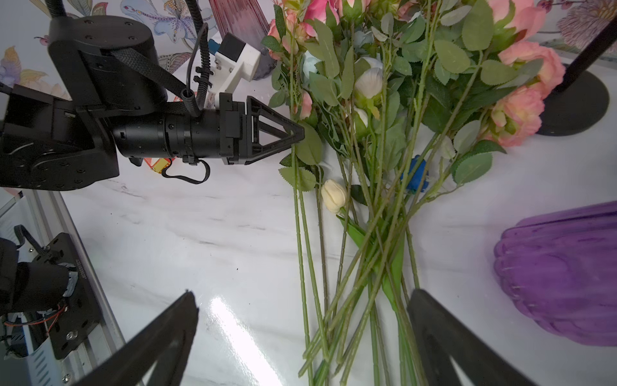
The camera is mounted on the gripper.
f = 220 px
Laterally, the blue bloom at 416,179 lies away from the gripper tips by 5.6 inches to the right.
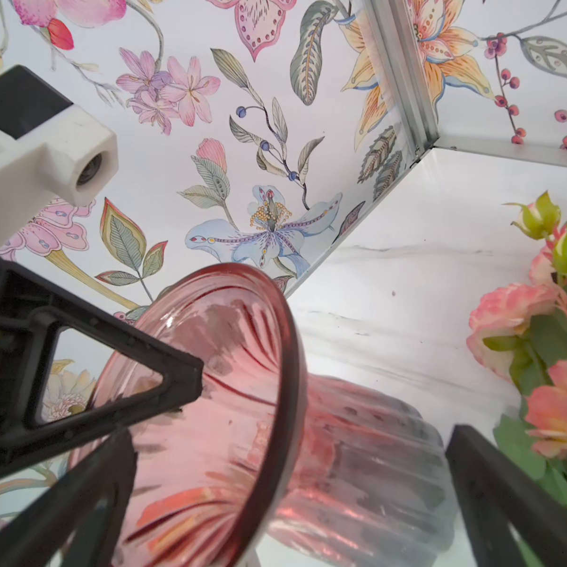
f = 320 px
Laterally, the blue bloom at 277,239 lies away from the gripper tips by 0.9 inches to the left.
